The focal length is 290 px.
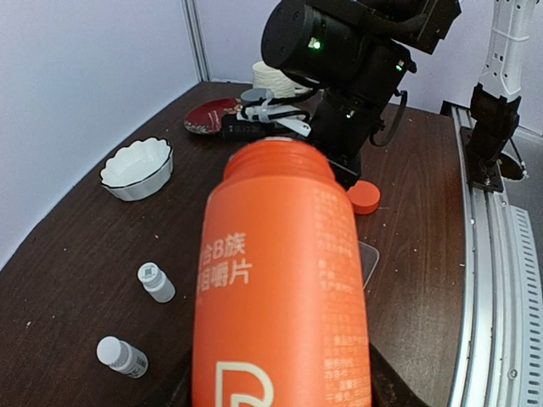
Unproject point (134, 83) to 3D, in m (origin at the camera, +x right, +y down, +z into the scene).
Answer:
(-0.360, -0.320, 0.600)

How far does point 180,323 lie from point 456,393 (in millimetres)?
311

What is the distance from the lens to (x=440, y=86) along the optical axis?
22.88 inches

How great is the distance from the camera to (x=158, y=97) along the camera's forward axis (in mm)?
685

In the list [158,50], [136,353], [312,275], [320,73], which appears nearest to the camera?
[312,275]

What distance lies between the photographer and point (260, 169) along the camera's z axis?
8.3 cm

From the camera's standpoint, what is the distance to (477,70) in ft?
1.669

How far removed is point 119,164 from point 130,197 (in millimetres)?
93

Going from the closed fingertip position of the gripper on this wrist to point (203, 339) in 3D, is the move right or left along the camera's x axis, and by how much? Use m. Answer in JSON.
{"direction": "left", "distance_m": 0.020}

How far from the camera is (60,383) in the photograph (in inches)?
9.26

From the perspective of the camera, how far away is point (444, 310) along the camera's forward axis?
0.910ft

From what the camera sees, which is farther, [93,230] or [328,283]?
[93,230]

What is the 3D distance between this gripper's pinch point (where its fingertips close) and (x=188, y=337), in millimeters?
233

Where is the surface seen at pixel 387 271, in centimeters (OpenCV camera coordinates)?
(13.0, 7.1, 32.1)

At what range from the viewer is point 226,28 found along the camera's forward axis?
2.268 ft

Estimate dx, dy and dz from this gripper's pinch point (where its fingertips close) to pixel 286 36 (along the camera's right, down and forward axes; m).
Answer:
(0.004, -0.173, 0.077)

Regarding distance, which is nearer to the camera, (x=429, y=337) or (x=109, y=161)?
(x=429, y=337)

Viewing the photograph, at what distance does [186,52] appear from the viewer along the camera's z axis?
2.386 feet

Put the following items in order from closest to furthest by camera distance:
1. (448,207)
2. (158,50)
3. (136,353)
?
(136,353)
(448,207)
(158,50)

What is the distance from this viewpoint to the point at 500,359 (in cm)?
22.3

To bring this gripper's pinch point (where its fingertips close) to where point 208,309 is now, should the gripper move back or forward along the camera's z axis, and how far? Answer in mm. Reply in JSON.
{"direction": "back", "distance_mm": 27}

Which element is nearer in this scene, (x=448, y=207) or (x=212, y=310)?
(x=212, y=310)

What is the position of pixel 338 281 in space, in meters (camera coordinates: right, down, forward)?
(0.015, 0.017, 0.067)

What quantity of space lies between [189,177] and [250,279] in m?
0.437

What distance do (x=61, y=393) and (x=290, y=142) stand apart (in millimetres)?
385

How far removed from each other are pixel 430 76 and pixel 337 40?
565mm

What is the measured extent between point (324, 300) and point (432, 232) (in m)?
0.352
